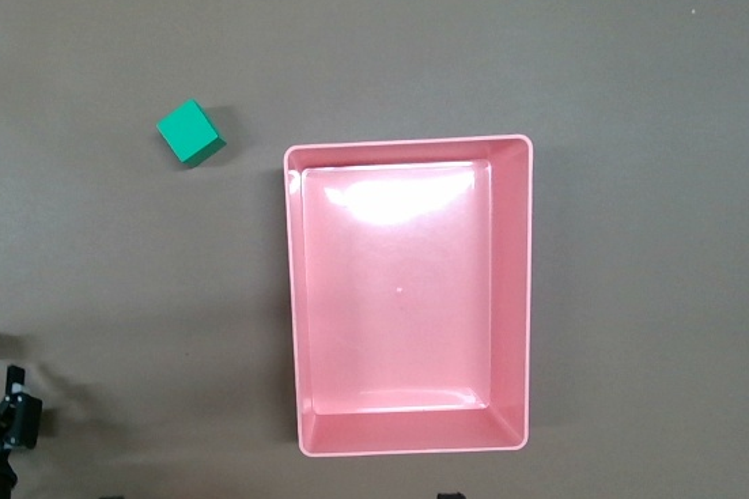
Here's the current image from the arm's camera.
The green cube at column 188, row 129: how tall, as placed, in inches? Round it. 2 inches
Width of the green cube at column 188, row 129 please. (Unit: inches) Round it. 2 inches
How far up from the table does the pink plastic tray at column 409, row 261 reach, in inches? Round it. 3 inches
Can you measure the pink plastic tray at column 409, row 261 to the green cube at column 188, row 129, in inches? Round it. 11 inches
